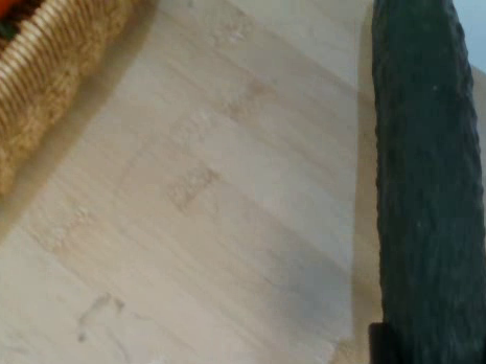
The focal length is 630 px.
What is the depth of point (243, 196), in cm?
26.3
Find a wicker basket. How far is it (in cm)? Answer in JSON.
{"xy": [41, 73], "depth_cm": 23.0}
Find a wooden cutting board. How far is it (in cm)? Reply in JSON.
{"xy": [177, 272], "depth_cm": 25.2}
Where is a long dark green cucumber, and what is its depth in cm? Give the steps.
Position in the image: (432, 209)
Edge pixels: (378, 230), (484, 224)
Size in pixels = √((484 − 378)² + (230 − 224)²) = 106 px
Physical size ≈ 2.9 cm
Depth = focal length × physical size / size in pixels = 630 × 2.9 / 106 = 17.2 cm
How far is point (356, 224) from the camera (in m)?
0.255
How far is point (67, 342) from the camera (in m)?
0.244
